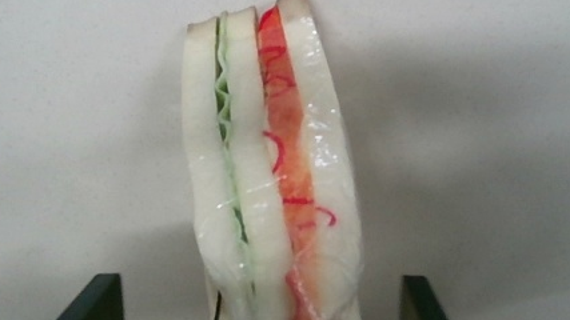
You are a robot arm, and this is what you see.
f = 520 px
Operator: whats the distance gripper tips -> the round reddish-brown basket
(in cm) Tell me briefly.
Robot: I can't tell, because I don't see any round reddish-brown basket.
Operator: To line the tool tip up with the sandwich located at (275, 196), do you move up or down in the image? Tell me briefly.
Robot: Up, in the image.
